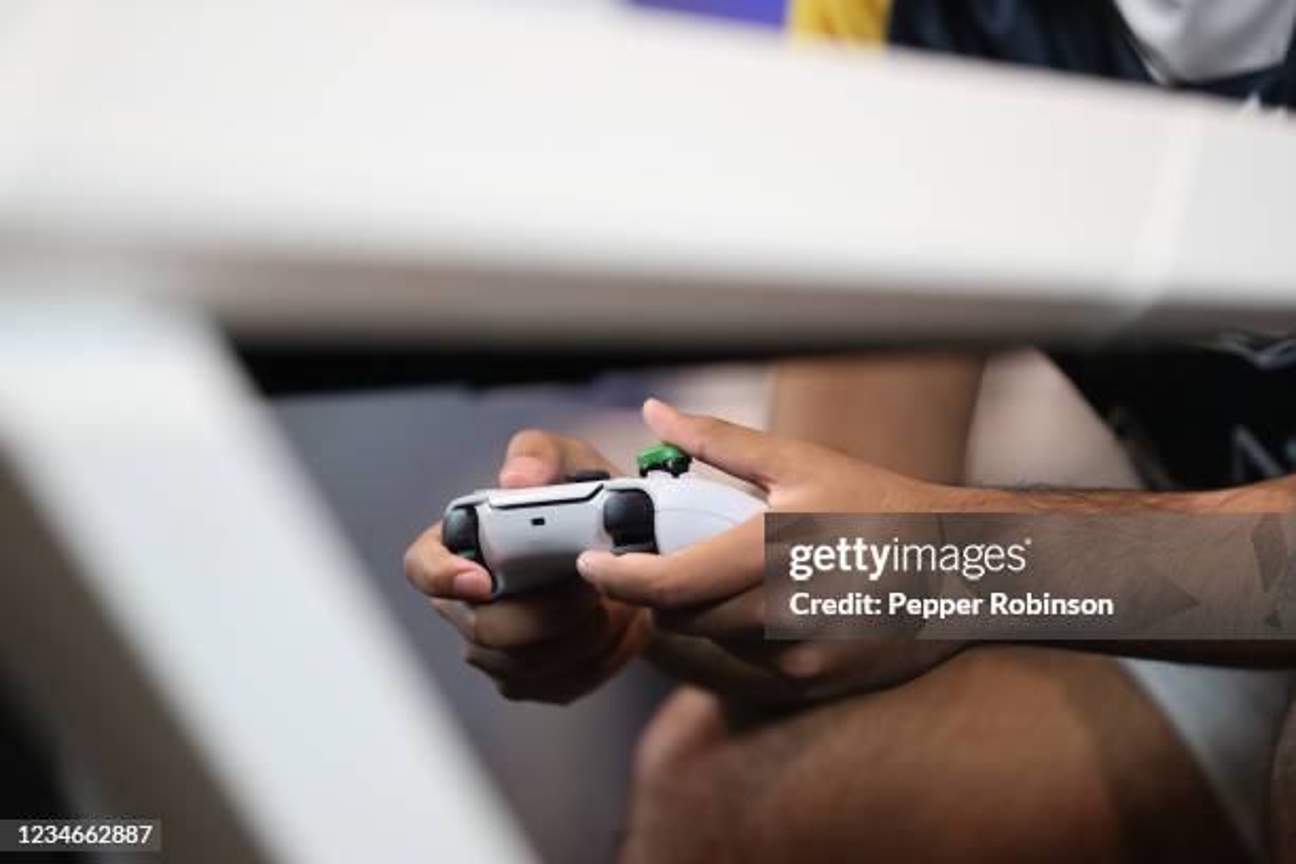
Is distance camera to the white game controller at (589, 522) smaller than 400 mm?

No

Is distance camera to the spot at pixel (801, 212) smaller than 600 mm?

No

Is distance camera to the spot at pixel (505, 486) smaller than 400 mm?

No

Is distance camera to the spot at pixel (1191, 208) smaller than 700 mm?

No

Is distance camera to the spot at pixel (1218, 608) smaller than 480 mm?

No

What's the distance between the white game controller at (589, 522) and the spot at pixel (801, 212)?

17.6 cm

